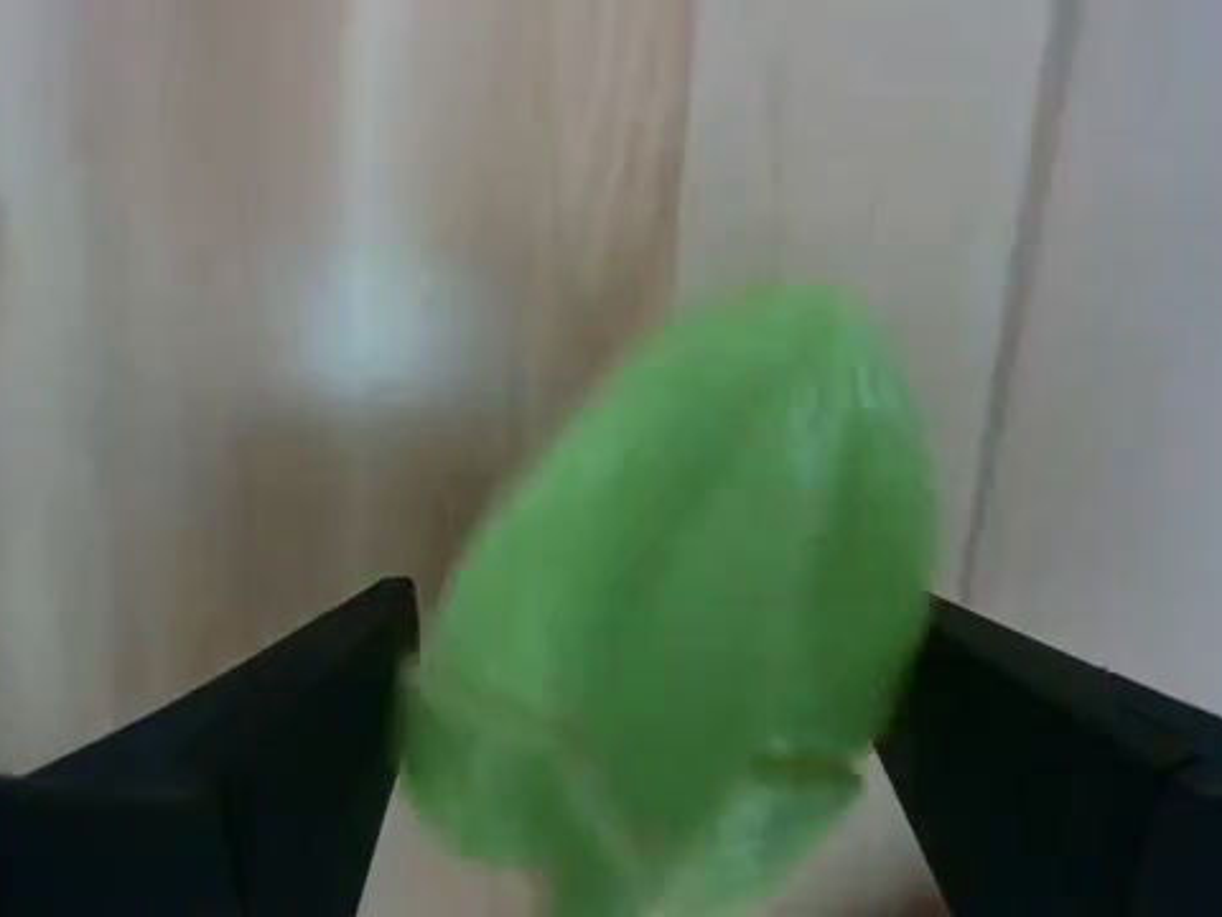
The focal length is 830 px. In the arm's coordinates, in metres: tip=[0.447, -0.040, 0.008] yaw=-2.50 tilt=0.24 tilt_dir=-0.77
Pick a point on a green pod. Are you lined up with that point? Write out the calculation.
Green pod: pixel (653, 678)
Where the gripper would land: (627, 611)
Error right in the image: about 0.002 m
Error up in the image: about -0.003 m
Image right, in the arm's axes = (cos(yaw), sin(yaw)) = (cos(-2.50), sin(-2.50)) = (-0.801, -0.598)
Image up, in the arm's axes = (-sin(yaw), cos(yaw)) = (0.598, -0.801)
Move = error right * image right + error up * image up = 0.002 * (-0.801, -0.598) + (-0.003) * (0.598, -0.801) = (-0.003, 0.001) m
New position = tip + move = (0.447, -0.040) + (-0.003, 0.001) = (0.444, -0.039) m
Distance to move = sqrt((-0.003)^2 + 0.001^2) = 0.003 m
Lined up (within 0.02 m)? 0.003 < 0.02, so yes
